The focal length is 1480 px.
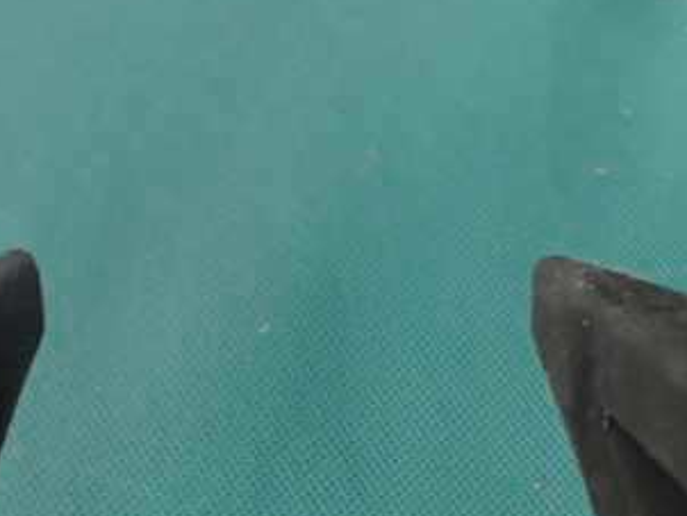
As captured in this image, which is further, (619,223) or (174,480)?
(619,223)

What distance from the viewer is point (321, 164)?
0.28 meters

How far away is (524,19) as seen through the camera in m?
0.30

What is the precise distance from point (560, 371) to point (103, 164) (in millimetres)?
143

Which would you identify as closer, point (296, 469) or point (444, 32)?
point (296, 469)

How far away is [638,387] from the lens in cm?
12.3

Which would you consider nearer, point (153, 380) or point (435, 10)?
point (153, 380)

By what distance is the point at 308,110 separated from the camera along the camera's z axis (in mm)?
282

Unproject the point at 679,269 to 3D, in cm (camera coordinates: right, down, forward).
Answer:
(6.4, 0.2, 28.3)

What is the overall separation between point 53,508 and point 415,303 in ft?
0.24

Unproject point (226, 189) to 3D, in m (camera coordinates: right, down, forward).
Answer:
(-0.022, -0.013, 0.273)

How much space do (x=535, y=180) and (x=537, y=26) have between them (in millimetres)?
34

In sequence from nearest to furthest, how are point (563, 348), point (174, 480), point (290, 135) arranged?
1. point (563, 348)
2. point (174, 480)
3. point (290, 135)

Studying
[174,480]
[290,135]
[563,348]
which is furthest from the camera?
[290,135]

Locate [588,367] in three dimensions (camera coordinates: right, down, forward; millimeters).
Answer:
(22, 10, 137)

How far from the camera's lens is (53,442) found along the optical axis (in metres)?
0.25

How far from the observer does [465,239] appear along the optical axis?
0.28m

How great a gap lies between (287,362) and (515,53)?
0.08 m

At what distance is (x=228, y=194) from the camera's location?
27.3 centimetres

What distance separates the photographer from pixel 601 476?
136mm

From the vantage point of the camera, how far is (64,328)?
0.26m

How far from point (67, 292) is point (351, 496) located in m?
0.06

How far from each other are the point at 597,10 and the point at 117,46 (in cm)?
9.7
